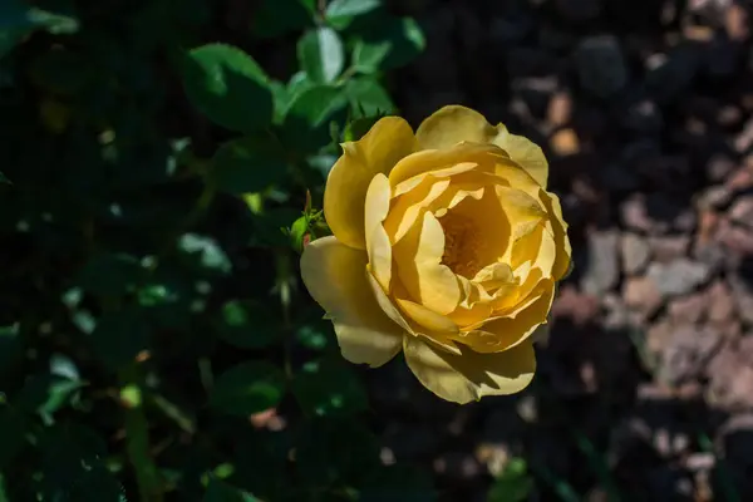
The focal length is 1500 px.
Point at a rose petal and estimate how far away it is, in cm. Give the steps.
Location: (481, 132)
Edges: (426, 119), (547, 163)
Apparent size = sqrt((547 - 426)^2 + (163 - 119)^2) = 129 px
Real size: about 4.1 cm
Depth = focal length * real size / apparent size = 1500 * 4.1 / 129 = 47.7 cm
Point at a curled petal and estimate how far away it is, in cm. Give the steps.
Location: (469, 370)
Edges: (408, 365), (532, 374)
Apparent size = sqrt((532 - 408)^2 + (374 - 365)^2) = 124 px
Real size: about 3.8 cm
Depth = focal length * real size / apparent size = 1500 * 3.8 / 124 = 46.0 cm
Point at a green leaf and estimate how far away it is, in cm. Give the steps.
Location: (227, 87)
Edges: (188, 52), (269, 124)
Apparent size = sqrt((269 - 188)^2 + (124 - 52)^2) = 108 px
Real size: about 3.7 cm
Depth = focal length * real size / apparent size = 1500 * 3.7 / 108 = 51.4 cm
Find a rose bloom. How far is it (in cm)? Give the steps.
Location: (442, 251)
Edges: (422, 123), (464, 402)
Apparent size = sqrt((464 - 422)^2 + (402 - 123)^2) = 282 px
Real size: about 8.5 cm
Depth = focal length * real size / apparent size = 1500 * 8.5 / 282 = 45.2 cm
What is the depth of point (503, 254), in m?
0.47
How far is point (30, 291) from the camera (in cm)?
63.3
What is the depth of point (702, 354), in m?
0.75
